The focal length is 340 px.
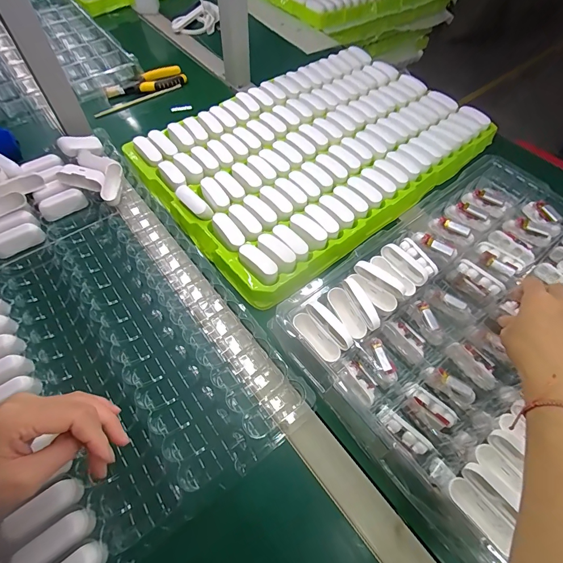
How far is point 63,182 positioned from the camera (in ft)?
1.663

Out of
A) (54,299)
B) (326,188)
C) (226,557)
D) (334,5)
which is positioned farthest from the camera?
(334,5)

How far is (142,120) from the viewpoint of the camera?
30.05 inches

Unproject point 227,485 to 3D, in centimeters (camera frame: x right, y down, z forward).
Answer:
(-5.5, 20.8, 34.3)

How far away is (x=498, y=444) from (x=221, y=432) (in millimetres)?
273

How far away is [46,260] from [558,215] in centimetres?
72.8

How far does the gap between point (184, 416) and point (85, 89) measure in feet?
2.313

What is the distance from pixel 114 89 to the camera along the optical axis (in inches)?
27.42

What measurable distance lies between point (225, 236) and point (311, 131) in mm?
273

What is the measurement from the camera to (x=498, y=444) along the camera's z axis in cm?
31.9

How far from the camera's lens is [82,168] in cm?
50.9

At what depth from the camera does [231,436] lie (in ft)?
1.183

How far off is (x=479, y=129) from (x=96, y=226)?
2.226 ft

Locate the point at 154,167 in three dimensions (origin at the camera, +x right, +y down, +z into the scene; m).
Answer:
(-0.209, -0.188, 0.553)

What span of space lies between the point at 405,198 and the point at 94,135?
0.528 metres

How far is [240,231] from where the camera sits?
477 millimetres

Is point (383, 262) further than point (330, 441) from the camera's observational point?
Yes

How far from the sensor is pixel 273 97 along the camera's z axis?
644 millimetres

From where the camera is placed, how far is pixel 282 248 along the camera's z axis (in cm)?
46.6

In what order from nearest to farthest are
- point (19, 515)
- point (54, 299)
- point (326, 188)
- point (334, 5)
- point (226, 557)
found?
point (19, 515)
point (226, 557)
point (54, 299)
point (326, 188)
point (334, 5)

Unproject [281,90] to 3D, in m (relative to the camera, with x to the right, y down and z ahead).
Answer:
(-0.001, -0.373, 0.658)

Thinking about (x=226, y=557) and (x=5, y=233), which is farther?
(x=5, y=233)

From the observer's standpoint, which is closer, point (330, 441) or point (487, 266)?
point (330, 441)
